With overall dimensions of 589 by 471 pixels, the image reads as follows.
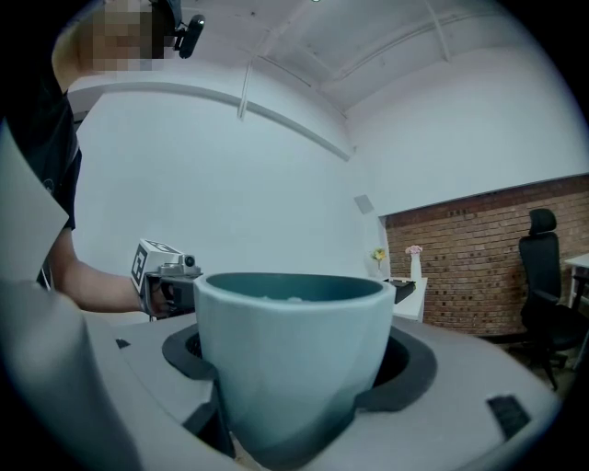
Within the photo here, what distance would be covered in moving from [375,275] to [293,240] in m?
1.037

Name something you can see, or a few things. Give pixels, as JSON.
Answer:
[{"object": "cup", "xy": [293, 350]}]

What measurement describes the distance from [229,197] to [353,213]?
3.816ft

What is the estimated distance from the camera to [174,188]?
49.4 cm

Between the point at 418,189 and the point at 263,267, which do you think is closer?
the point at 263,267

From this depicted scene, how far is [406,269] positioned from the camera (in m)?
1.226

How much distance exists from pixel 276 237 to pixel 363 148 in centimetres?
159.7

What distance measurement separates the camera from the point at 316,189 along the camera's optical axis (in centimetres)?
104.9

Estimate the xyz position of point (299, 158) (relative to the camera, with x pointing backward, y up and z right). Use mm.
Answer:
(-989, 607, 37)

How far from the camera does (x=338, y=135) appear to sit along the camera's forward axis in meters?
1.331

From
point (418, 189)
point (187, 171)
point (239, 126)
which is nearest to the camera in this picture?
point (187, 171)

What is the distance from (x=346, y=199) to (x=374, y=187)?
0.435m

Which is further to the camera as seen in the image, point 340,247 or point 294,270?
point 340,247

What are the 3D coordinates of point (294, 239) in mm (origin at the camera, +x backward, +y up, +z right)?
(-859, -16, -4)

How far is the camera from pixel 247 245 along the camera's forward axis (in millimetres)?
680

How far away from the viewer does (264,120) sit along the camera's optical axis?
0.836 metres

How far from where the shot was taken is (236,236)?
65.6 cm

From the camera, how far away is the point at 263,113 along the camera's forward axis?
2.734 ft
